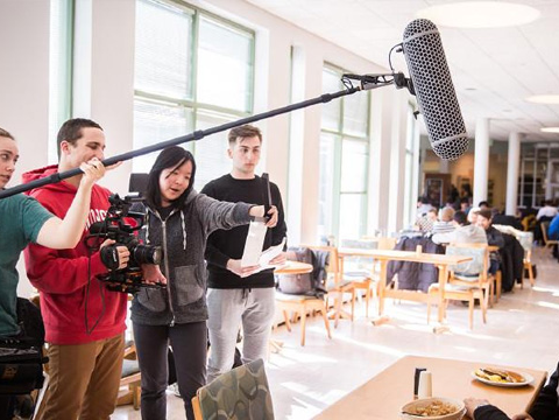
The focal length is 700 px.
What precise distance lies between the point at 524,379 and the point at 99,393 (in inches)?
65.2

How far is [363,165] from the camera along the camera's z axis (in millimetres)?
10491

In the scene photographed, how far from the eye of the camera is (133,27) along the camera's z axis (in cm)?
515

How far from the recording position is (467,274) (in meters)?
8.28

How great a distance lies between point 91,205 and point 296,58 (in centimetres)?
546

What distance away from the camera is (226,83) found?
6779mm

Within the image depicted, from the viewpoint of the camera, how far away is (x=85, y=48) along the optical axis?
15.7 ft

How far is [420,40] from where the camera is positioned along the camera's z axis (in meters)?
1.67

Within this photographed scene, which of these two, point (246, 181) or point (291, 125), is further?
point (291, 125)

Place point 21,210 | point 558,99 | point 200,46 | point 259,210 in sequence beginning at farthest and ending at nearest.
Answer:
point 558,99 > point 200,46 > point 259,210 > point 21,210

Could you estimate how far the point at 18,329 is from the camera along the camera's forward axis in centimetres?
235

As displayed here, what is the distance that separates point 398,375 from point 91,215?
4.48 feet

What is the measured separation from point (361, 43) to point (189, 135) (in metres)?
7.13

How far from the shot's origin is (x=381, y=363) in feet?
19.8

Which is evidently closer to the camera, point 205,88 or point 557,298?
point 205,88

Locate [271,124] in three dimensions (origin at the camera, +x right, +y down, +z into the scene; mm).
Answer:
(-77, -874, 7113)

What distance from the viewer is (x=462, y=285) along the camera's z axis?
8.07m

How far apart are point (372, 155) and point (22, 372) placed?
8.75 metres

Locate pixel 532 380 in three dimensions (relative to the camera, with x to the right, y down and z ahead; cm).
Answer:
(98, 66, 270)

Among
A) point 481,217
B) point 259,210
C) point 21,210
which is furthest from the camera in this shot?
point 481,217

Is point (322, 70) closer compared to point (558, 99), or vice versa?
point (322, 70)

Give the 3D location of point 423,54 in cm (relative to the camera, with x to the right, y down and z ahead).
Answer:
(34, -37, 167)

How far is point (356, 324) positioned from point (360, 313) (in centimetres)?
74
